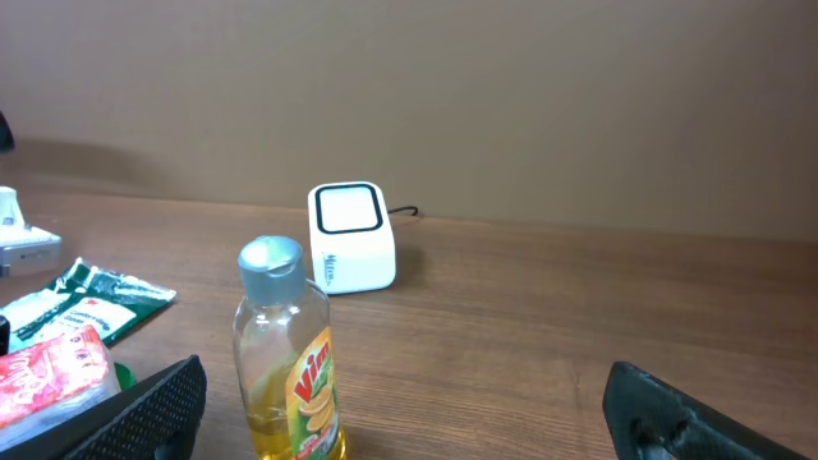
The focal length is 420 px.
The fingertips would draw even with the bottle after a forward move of 93 mm.
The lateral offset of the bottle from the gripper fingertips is 62 mm left.
